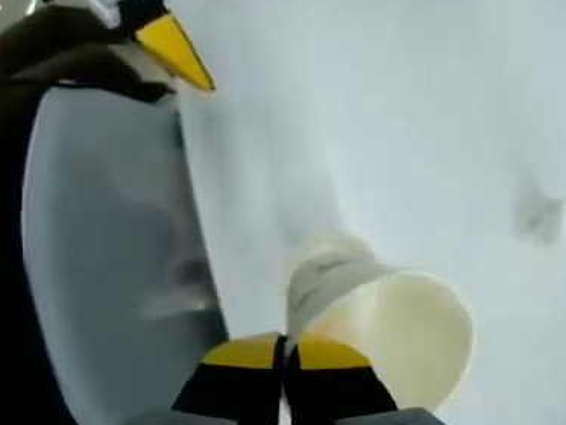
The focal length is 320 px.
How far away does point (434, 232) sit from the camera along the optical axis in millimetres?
329

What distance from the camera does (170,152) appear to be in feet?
1.186

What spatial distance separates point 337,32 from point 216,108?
18.0cm

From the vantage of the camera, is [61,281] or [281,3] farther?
[281,3]

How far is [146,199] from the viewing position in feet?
1.054

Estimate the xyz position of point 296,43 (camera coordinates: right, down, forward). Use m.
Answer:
(0.017, -0.206, 0.354)

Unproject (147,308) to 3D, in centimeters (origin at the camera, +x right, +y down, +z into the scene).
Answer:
(-13.8, 10.1, 29.9)

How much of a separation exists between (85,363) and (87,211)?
140 millimetres

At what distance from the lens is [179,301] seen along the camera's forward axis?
1.106 feet

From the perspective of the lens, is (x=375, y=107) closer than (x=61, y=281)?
No

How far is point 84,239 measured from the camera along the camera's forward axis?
0.822ft

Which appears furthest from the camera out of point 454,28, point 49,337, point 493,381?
point 454,28

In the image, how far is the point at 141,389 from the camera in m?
0.264

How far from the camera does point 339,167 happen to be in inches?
13.39

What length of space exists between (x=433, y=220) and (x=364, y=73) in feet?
0.618

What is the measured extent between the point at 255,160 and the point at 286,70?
11.5cm

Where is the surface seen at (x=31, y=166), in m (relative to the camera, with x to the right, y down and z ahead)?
(-0.217, -0.036, 0.212)

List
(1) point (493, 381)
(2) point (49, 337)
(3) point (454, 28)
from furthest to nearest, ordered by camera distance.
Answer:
(3) point (454, 28) > (1) point (493, 381) > (2) point (49, 337)

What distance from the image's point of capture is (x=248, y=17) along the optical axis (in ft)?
1.186

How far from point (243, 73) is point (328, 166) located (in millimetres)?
150

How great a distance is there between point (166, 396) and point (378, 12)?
0.528 meters

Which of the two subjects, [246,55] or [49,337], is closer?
[49,337]

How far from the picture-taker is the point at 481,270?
0.322 metres
